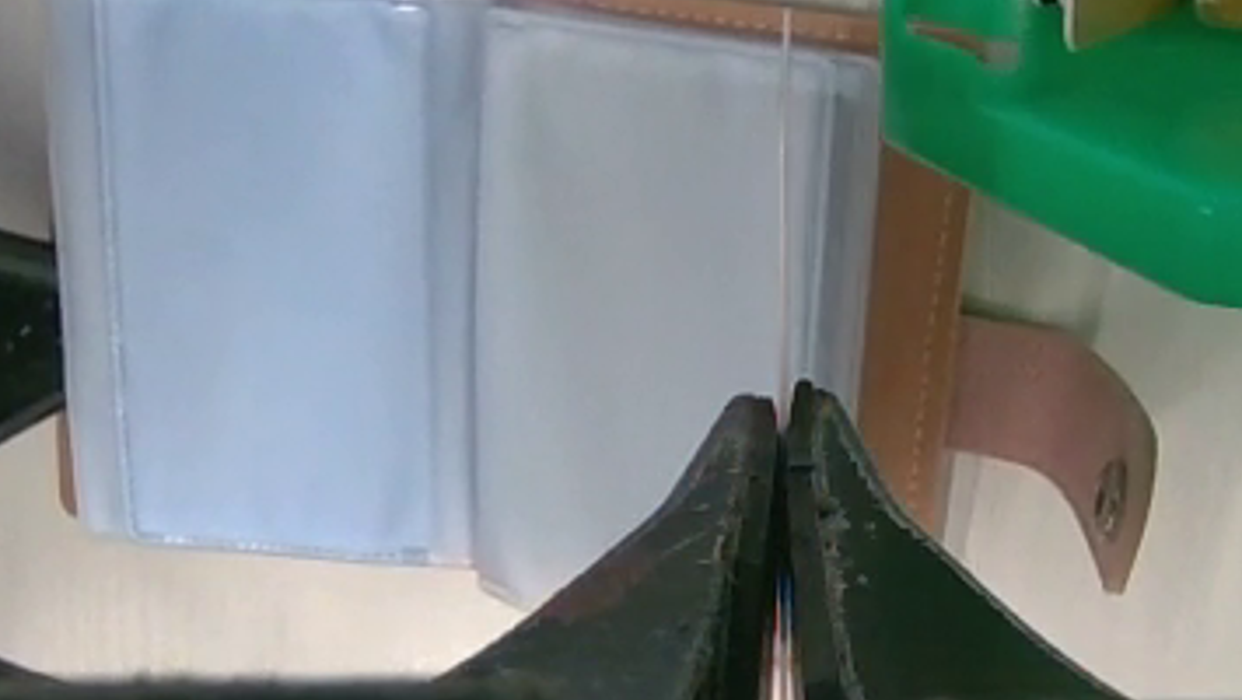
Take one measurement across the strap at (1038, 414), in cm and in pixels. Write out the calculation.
Real size ≈ 3.6 cm
Endpoints: (959, 342), (1148, 513)
Apparent size = √((1148 − 959)² + (513 − 342)²) = 255 px
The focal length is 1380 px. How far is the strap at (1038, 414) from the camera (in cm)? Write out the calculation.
Depth = focal length × real size / apparent size = 1380 × 3.6 / 255 = 19.5 cm
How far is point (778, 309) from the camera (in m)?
0.20
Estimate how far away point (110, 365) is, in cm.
22.4
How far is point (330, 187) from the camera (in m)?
0.21
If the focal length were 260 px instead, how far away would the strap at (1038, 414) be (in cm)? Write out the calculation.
Depth = focal length × real size / apparent size = 260 × 3.6 / 255 = 3.7 cm
